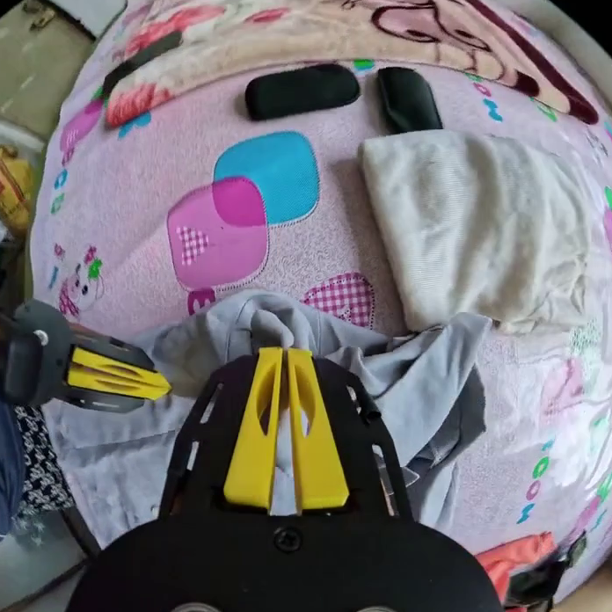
How far back from the lens is the shirt @ (421,375) (cm)? Tell me briefly.
That's 20.5 cm.
the depth at the point at (465,247) (cm)? Tell me briefly.
Somewhere near 24.9 cm.
The point at (149,197) — depth (cm)? Tell me briefly.
The depth is 30.2 cm.
How far away from the viewer does the point at (118,181) sit (cm)? Tell me briefly.
I'd estimate 30.9 cm.
I'm trying to figure out if the point at (336,469) or the point at (121,186) is closer to the camera. Which? Tell me briefly.
The point at (336,469) is nearer the lens.
Say the depth of the point at (391,287). (in cm) Tell me briefly.
About 28.2 cm from the camera.
Find the depth of the point at (351,499). (in cm) Tell me briefly.
It's about 5.2 cm away.
